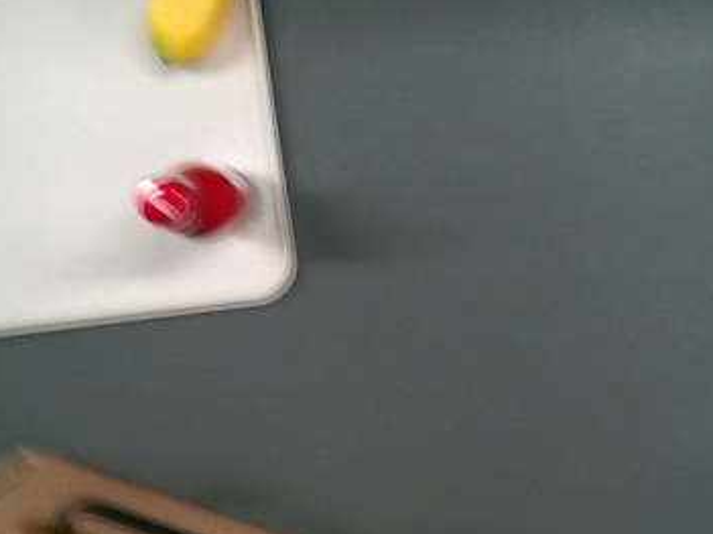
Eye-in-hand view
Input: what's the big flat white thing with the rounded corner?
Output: A white tray or board
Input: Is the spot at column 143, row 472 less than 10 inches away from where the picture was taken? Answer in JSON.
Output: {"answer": false}
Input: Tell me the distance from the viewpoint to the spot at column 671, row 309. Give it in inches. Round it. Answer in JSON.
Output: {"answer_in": 25}
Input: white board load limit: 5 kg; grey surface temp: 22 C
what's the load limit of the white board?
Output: 5 kg
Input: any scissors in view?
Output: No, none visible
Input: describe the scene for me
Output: A white tray or board with a rounded corner sits at the upper left on a dark grey surface. A blurry shiny red object and part of a yellow one are on it. A brown object with a dark slot or handle pokes in at the bottom left, and the right side is empty.
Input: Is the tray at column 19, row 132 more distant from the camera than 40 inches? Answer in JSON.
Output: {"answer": false}
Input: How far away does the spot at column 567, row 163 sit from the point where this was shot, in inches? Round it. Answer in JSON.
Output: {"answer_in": 25}
